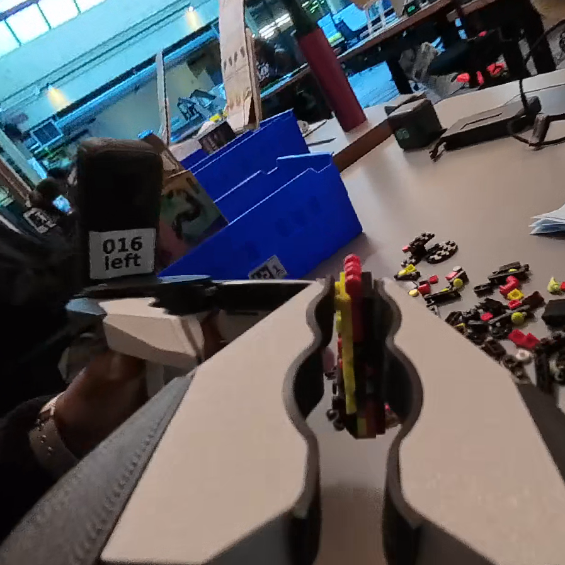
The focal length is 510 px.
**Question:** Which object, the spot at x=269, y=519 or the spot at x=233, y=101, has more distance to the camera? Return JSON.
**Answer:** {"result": "spot at x=233, y=101"}

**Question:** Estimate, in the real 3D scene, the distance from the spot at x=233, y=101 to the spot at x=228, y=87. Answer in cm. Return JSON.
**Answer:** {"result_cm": 6.1}

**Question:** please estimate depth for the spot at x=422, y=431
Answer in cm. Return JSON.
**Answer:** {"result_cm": 7.9}

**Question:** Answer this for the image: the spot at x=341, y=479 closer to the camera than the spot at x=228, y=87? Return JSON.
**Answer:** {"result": true}

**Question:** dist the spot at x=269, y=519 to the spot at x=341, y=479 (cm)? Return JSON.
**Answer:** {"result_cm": 24.6}

